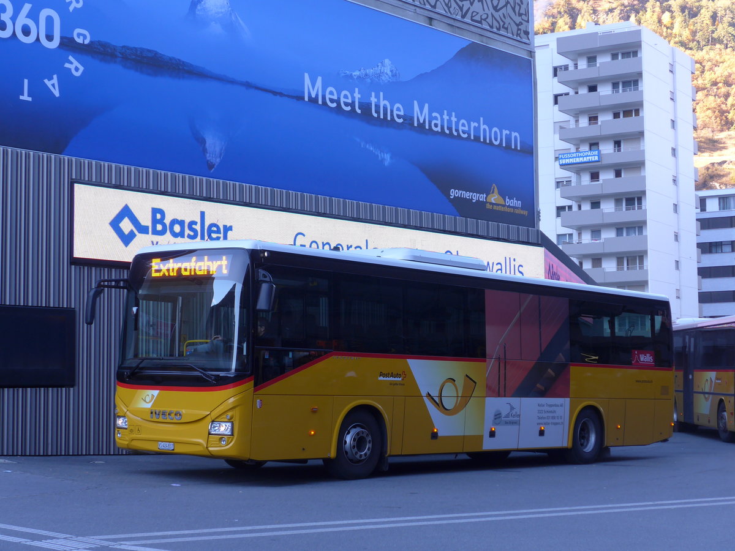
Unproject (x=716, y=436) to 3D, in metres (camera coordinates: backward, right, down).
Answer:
(-28.77, 9.61, 4.43)

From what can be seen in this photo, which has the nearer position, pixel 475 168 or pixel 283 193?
pixel 283 193

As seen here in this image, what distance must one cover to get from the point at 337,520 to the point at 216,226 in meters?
10.8

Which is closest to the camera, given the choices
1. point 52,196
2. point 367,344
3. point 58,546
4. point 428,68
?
point 58,546

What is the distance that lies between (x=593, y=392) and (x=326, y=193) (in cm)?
772

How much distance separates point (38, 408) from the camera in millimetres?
16922

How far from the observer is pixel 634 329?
19.5 m

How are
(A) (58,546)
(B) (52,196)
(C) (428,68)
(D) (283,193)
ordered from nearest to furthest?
(A) (58,546) < (B) (52,196) < (D) (283,193) < (C) (428,68)

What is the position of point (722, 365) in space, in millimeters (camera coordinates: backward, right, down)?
(-25531, 8684, 2210)

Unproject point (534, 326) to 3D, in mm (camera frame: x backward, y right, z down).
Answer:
(-17219, 2754, 844)

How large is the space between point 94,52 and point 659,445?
15.5 meters

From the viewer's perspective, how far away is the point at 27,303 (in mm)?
16844

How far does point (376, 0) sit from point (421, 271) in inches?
460

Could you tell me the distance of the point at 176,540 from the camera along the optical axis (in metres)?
8.48

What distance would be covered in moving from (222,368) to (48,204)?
6.21 meters

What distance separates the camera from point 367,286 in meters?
14.4

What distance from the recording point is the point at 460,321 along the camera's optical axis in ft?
52.0

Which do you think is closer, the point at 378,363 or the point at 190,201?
the point at 378,363

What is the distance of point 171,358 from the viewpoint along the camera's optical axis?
1298cm

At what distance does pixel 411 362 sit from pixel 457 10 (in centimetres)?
1480

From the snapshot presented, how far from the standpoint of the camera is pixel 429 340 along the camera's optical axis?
50.0 feet

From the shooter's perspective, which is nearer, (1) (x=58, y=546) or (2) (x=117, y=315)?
(1) (x=58, y=546)

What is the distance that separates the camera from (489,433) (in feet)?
53.5
